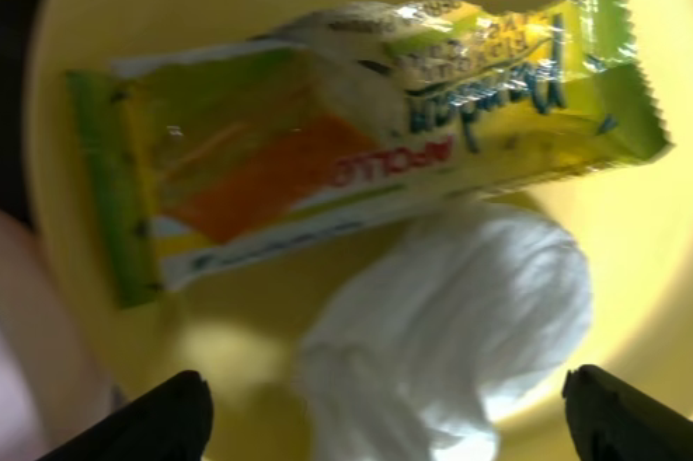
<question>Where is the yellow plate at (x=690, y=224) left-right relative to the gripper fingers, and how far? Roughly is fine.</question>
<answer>3 inches right</answer>
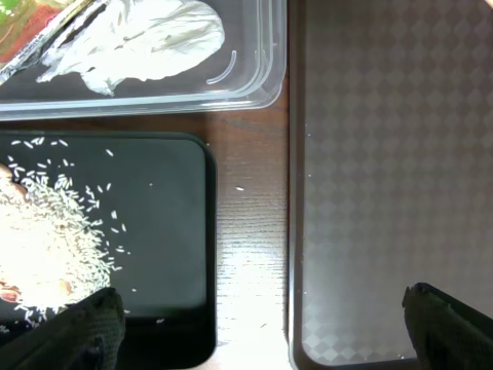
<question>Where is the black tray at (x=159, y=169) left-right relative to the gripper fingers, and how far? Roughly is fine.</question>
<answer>3 inches left</answer>
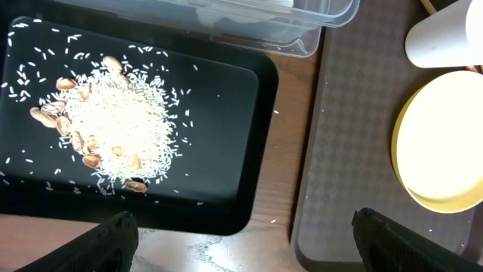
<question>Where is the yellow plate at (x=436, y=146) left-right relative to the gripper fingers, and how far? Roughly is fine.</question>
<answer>10 inches right</answer>
